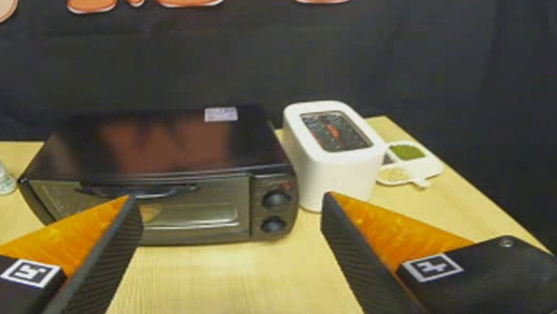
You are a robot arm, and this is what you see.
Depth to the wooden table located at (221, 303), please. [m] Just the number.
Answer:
0.433
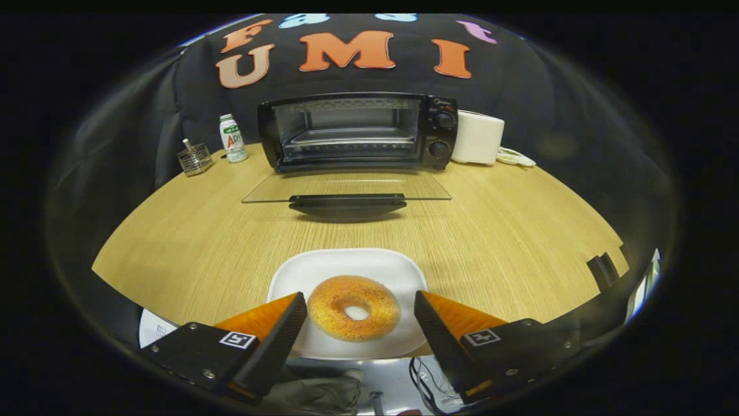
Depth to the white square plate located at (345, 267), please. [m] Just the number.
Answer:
0.205
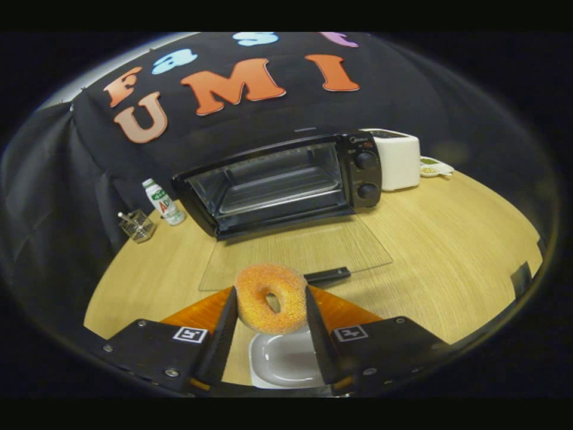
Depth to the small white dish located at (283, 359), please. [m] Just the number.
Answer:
0.164
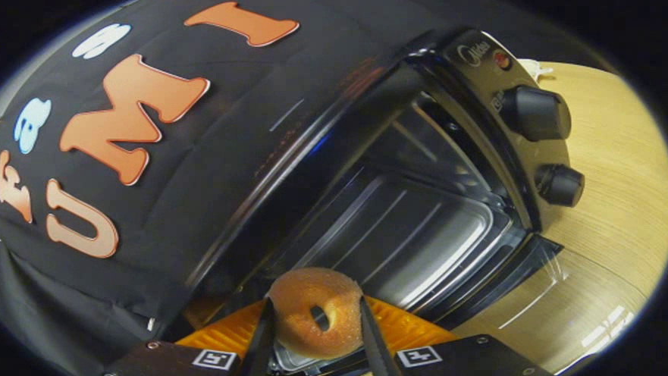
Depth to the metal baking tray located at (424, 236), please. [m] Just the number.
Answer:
0.168
